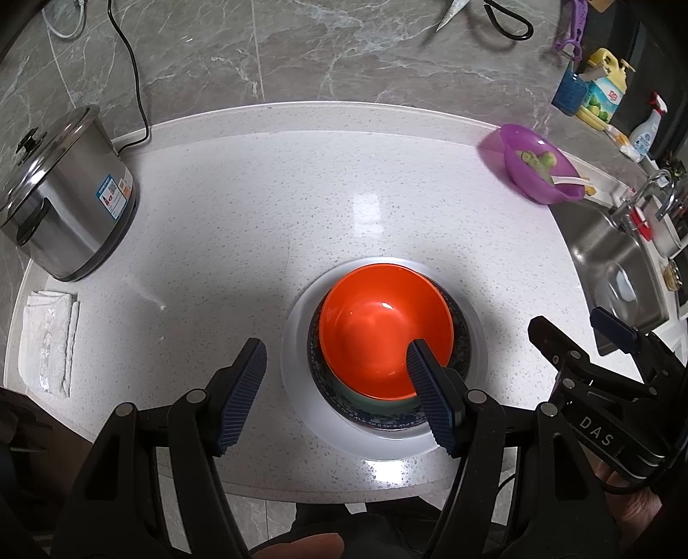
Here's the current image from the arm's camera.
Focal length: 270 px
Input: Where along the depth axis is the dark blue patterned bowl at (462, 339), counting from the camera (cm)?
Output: 21.0
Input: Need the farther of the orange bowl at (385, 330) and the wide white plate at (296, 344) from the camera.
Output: wide white plate
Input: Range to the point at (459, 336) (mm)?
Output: 211
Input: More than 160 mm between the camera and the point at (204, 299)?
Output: Yes
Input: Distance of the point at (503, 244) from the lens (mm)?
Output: 343
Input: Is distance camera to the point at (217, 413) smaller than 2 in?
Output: No
